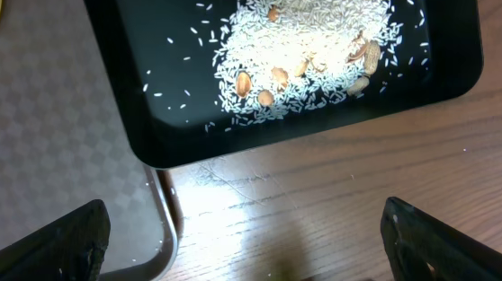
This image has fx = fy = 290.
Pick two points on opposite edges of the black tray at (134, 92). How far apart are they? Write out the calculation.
Actual size ~ 28.3 cm
Opposite edges: (104, 64), (482, 64)
Apparent size = 482 - 104 = 378 px
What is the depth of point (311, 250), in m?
0.284
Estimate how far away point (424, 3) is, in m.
0.244
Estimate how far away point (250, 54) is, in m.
0.247
